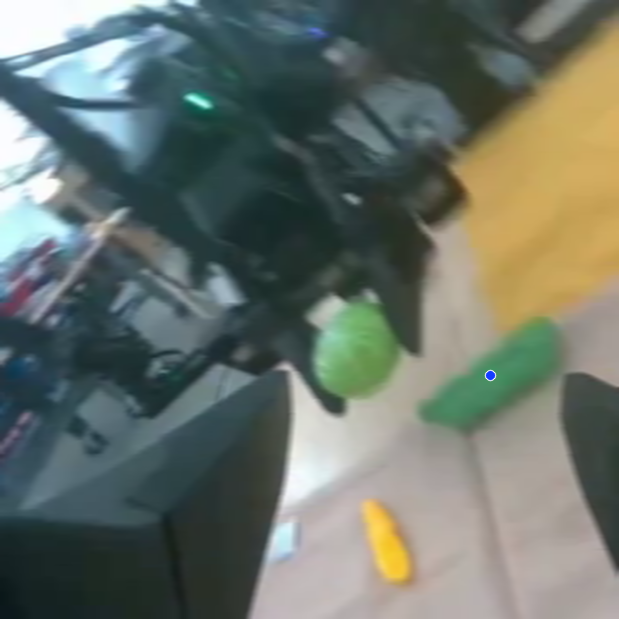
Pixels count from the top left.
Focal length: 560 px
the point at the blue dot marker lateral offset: Right 1.9 in.
